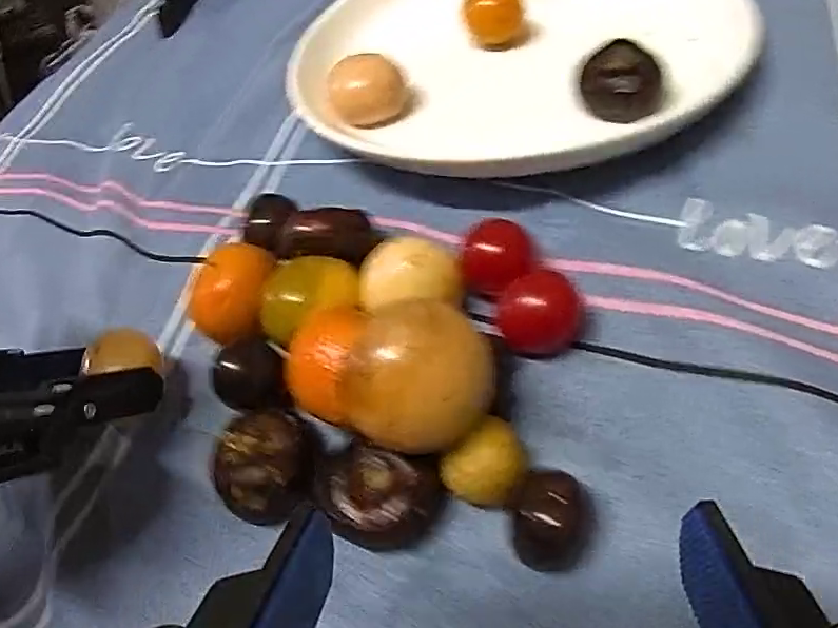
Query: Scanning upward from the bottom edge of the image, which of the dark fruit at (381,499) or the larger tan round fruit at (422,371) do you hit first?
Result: The dark fruit.
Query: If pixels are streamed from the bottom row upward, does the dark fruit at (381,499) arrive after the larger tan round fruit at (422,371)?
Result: No.
